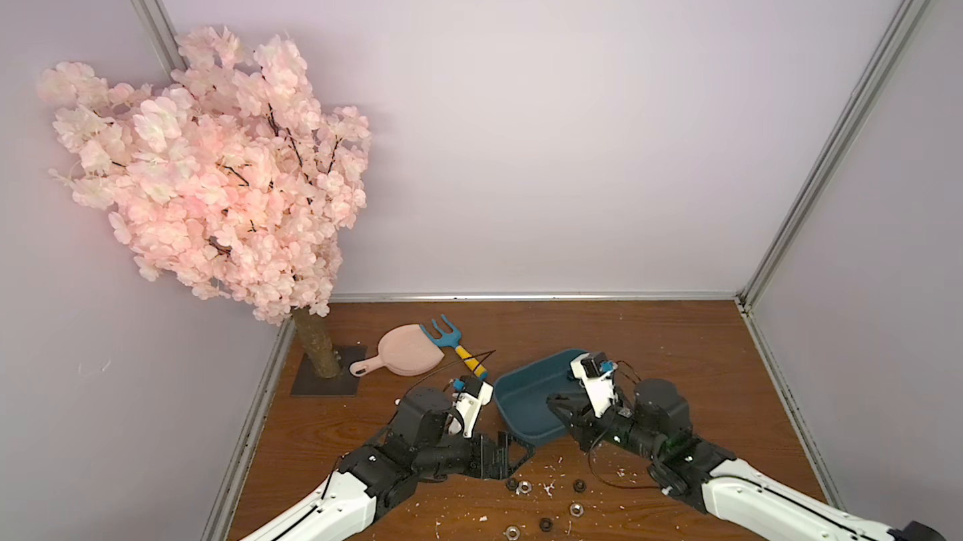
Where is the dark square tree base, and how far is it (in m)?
(345, 382), 1.073 m
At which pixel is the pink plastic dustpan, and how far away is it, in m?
(404, 350), 1.135 m
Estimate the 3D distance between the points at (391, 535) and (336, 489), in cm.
36.8
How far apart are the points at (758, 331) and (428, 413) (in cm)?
98.6
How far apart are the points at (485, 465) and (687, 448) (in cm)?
27.4
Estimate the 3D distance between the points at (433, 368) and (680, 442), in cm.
60.0
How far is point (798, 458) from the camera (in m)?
0.957
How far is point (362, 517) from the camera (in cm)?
54.9
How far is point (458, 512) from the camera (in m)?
0.889
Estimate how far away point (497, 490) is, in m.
0.912
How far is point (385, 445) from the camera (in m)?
0.633
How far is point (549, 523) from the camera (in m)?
0.868
